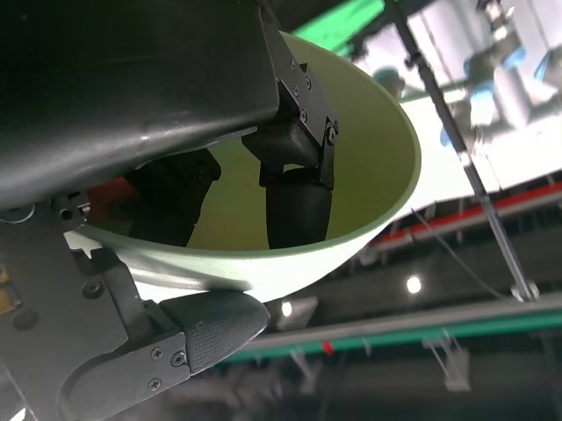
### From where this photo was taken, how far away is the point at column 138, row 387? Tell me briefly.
Depth: 8.3 cm.

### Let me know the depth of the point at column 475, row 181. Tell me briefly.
80.9 cm, roughly.

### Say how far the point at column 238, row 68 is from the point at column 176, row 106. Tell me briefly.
Approximately 2.1 cm.

